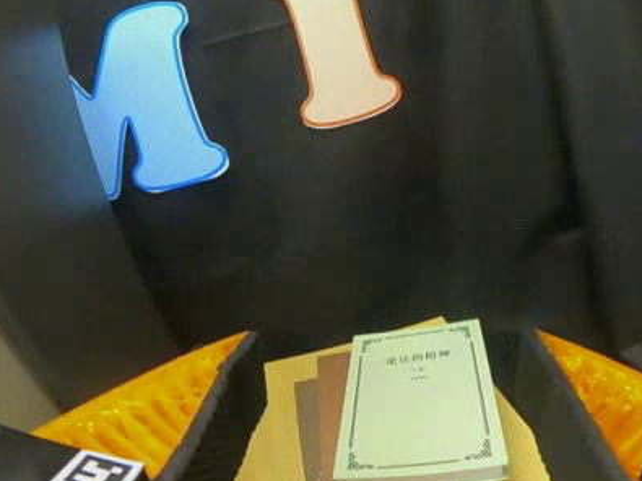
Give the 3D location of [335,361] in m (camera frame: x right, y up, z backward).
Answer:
(0.016, -0.192, -0.709)

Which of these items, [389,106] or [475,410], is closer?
[475,410]

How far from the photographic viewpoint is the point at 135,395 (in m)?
0.12

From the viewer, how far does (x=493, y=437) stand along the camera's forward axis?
46.3 cm

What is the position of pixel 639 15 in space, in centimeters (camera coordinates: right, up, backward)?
(43.7, 33.2, -55.4)

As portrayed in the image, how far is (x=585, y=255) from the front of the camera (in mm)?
762

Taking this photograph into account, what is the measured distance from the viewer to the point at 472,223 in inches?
33.33

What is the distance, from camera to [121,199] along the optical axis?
764mm

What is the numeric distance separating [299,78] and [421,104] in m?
0.20

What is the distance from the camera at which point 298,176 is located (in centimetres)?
80.1

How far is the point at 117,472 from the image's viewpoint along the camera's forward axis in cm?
8.3

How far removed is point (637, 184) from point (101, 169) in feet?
2.57

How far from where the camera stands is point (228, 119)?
0.76m

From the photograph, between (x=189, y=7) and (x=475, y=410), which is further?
(x=189, y=7)

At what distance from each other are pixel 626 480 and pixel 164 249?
2.586ft

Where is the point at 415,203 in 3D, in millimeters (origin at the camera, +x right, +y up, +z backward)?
(153, 66, -839)

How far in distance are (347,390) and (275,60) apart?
1.750 feet

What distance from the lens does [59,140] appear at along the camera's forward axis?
1.587ft

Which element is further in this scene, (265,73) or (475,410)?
(265,73)

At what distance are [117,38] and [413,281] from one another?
0.65 meters

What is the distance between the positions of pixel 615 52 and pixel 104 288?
0.72 m
